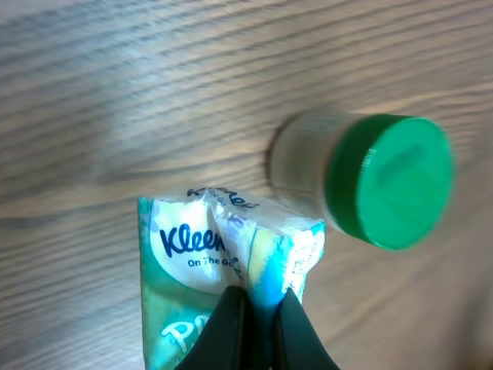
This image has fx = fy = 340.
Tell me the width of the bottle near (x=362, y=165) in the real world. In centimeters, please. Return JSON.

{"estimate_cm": 6.0}

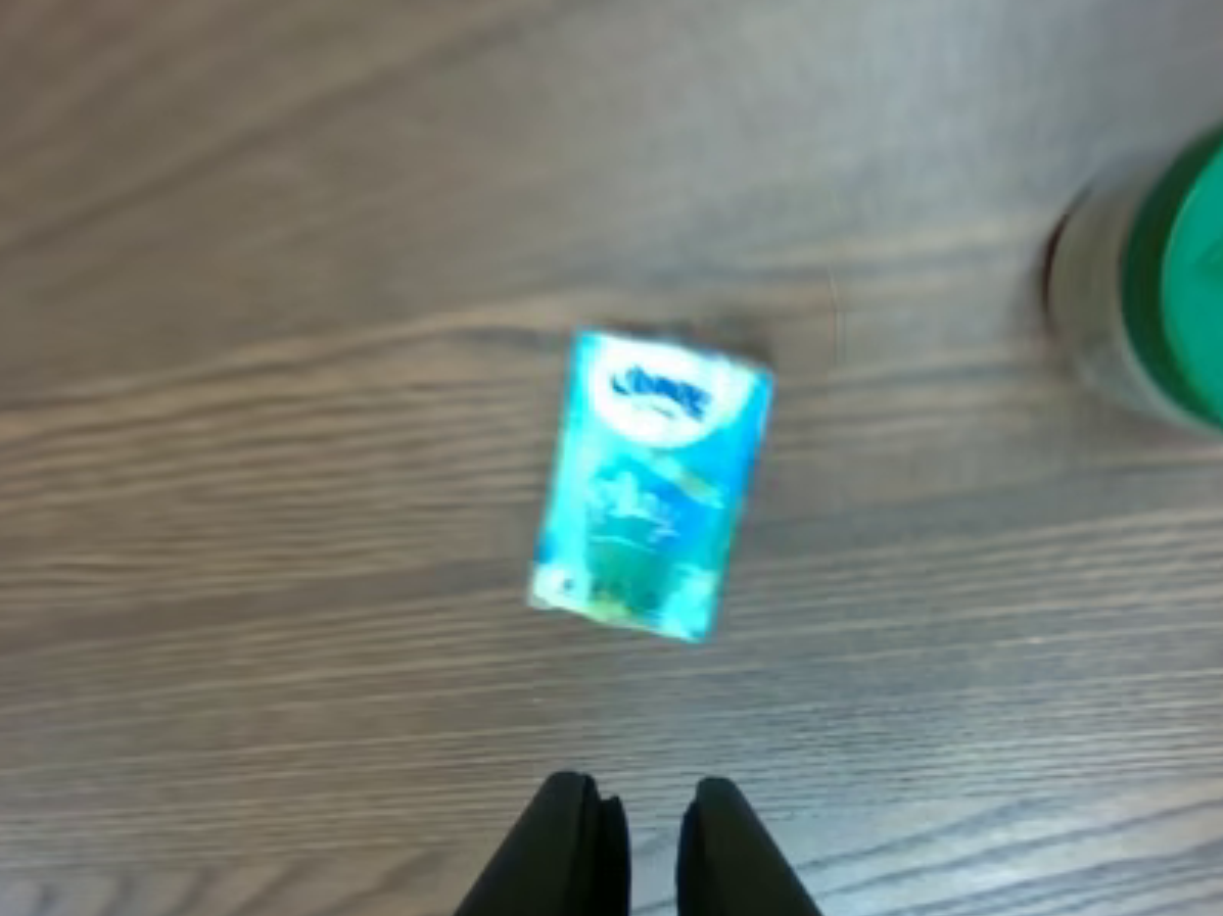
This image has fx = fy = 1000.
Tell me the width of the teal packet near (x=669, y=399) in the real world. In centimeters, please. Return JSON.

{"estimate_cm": 4.8}

